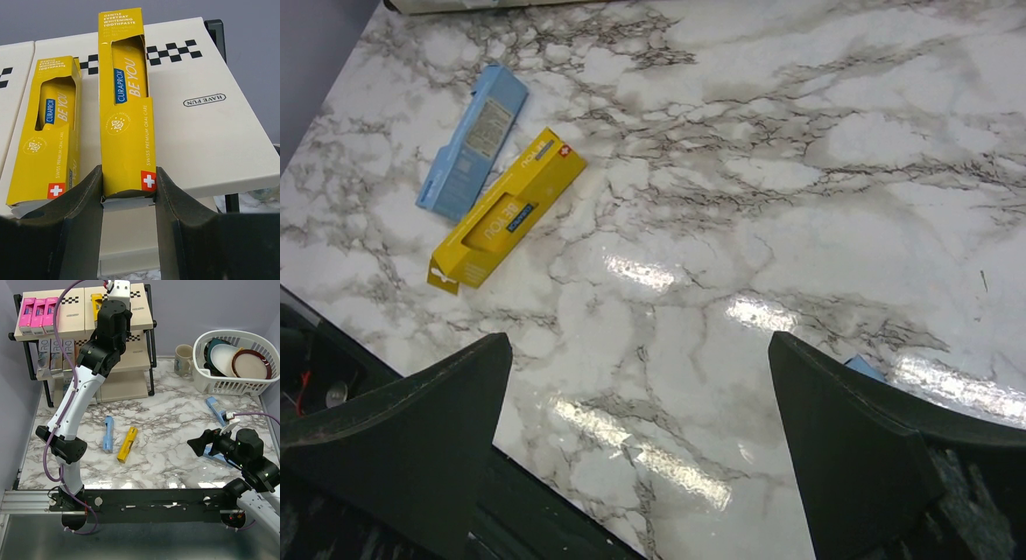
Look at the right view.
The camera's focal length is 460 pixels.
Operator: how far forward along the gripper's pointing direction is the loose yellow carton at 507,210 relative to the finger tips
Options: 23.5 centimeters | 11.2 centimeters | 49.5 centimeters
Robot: 23.5 centimeters
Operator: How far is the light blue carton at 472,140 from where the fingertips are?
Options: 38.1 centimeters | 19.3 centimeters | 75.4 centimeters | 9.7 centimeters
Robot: 38.1 centimeters
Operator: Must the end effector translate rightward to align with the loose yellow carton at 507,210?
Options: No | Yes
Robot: No
